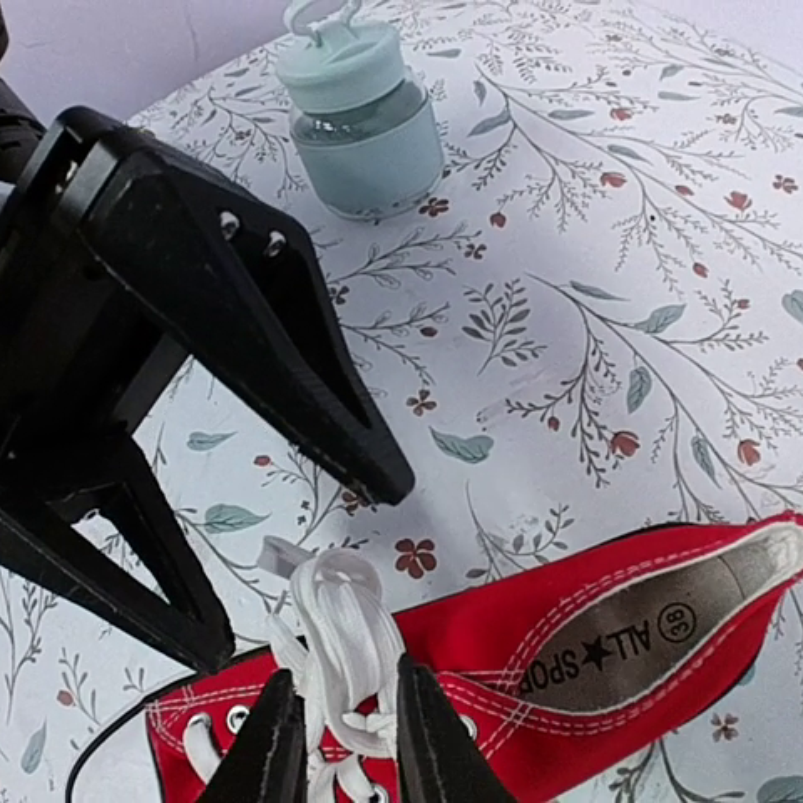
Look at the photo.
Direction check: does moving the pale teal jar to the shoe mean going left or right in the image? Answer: right
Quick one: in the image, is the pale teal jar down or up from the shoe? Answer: up
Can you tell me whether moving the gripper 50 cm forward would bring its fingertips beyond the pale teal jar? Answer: yes
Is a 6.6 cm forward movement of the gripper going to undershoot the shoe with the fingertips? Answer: no
